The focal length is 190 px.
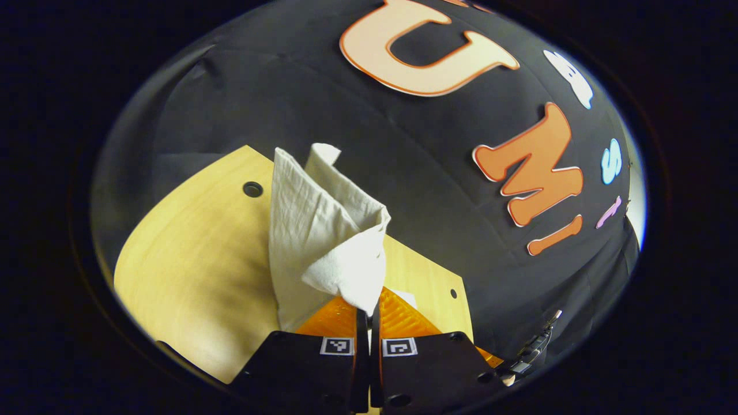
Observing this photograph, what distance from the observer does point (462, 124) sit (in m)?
0.34

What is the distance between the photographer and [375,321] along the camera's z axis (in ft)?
0.29

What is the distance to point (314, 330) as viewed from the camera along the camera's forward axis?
75 mm

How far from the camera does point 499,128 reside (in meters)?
0.31

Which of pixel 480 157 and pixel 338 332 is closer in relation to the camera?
pixel 338 332

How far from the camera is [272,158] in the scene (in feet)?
1.72

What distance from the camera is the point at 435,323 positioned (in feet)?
1.60

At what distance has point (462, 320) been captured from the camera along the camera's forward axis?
22.53 inches

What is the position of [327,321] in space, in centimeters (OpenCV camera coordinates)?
(-2.4, 7.1, 8.5)

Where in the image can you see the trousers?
(313, 225)

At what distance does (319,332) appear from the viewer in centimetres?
7.4

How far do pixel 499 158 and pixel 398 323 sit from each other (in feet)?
1.55

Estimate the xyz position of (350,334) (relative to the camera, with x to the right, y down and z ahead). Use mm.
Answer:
(-9, 71, 74)

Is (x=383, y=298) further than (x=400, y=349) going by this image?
Yes

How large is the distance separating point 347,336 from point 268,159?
0.62 metres

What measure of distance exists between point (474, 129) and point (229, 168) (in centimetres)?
65.6

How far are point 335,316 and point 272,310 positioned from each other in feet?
0.87

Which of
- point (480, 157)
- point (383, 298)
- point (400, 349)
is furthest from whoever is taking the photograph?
point (480, 157)
